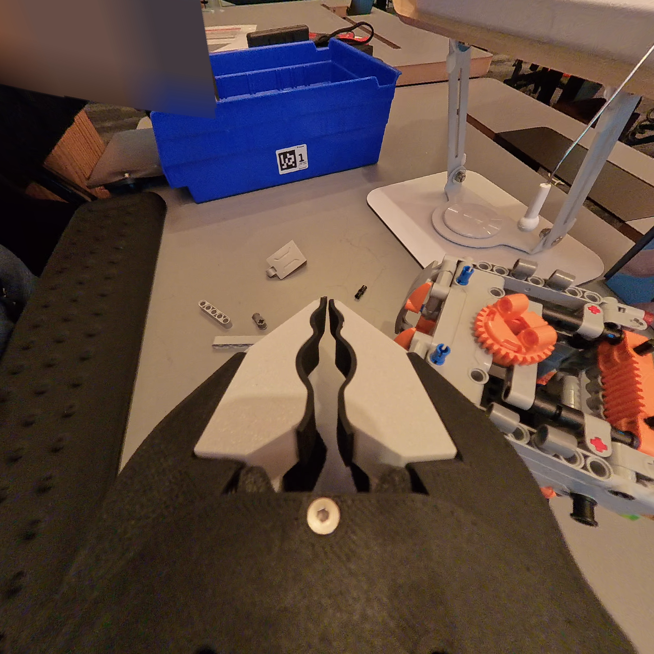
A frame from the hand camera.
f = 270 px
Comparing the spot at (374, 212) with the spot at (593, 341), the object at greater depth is the spot at (374, 212).
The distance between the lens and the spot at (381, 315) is 0.246 meters.
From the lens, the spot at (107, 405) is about 0.191 meters away.
